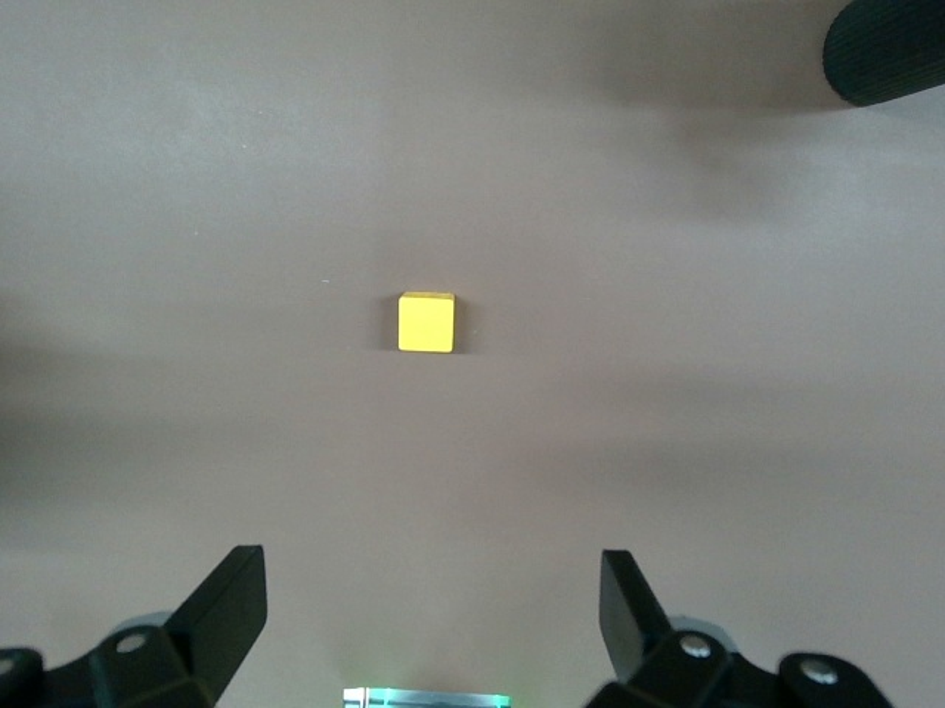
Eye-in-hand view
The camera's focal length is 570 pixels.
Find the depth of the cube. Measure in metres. Close to 0.522 m.
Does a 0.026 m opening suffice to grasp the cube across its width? no
